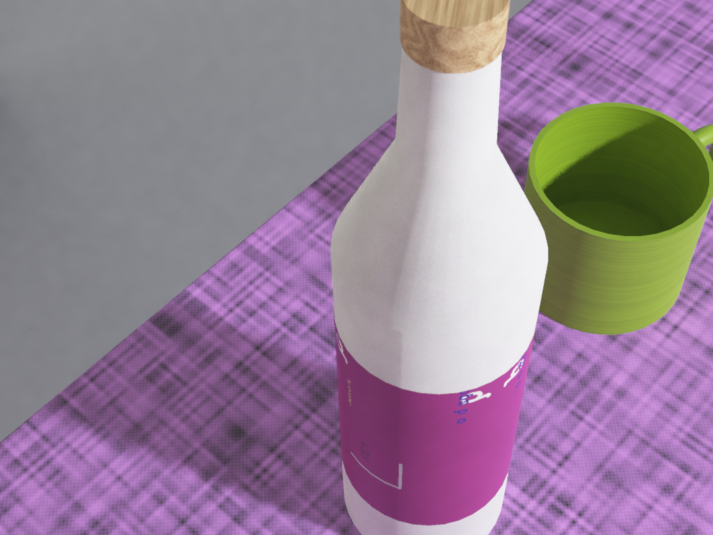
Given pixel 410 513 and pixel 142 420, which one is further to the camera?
pixel 142 420

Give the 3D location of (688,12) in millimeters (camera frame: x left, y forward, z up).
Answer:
(-213, 763, 163)

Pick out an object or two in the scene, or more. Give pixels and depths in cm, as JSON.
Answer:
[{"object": "mug", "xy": [618, 195], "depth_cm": 65.7}]

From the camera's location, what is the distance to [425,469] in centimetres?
47.0

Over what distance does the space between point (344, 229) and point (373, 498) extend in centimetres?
15.2

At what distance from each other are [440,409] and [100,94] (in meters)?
1.603

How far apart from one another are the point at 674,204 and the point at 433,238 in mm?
292

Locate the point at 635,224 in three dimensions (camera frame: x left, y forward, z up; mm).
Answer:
(-153, 654, 23)

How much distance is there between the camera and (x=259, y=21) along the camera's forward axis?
2.035 meters

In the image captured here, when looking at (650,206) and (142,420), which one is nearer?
(142,420)

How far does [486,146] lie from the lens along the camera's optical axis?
360 mm

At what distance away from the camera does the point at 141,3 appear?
206.7 centimetres

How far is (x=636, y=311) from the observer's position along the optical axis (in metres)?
0.602

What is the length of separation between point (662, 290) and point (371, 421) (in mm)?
208

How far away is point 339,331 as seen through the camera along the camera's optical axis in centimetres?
43.7

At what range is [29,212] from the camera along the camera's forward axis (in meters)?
1.789

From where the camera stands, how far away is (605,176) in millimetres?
648

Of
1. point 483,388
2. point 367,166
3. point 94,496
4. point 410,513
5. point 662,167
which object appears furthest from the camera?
point 367,166
